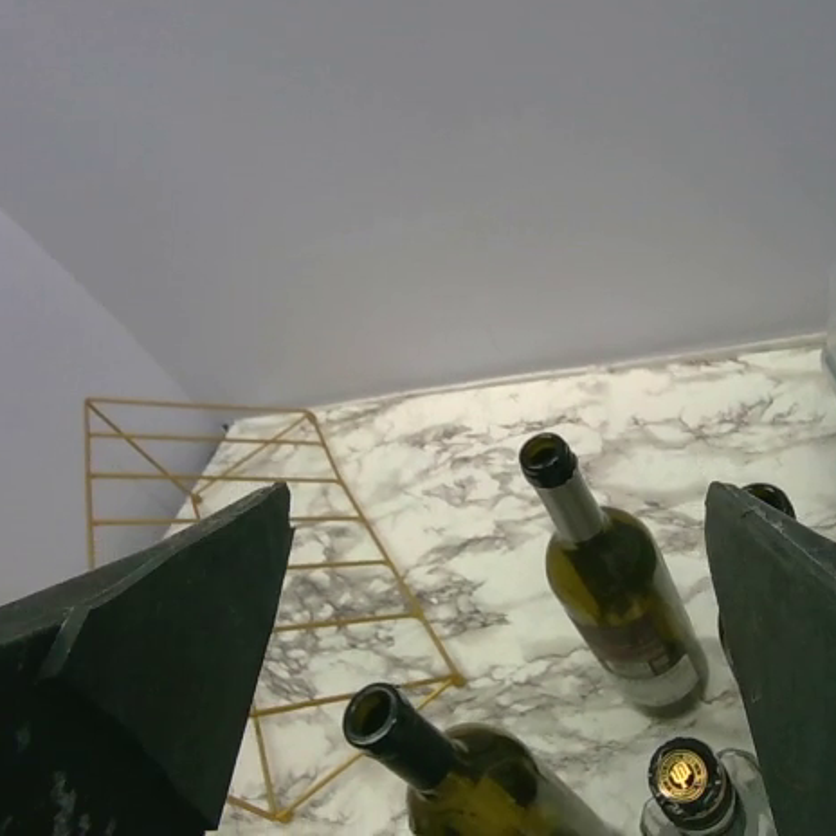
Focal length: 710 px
Horizontal alignment with the wine bottle at pixel 608,573 requires moving which way, left or right? Reply in plain English. Answer: Easy: right.
how far is the black cap at pixel 546,458 off the gripper centerline, left or right? Reply in plain English. Answer: 0.8 inches to the right or so.
Tool tip moves 2 inches along its heading. Still short of the wine bottle at pixel 608,573 afterwards? True or false? Answer: True.
how far do I still have to push forward to be even with the black cap at pixel 546,458
Reply in plain English. Answer: 5.8 inches more.
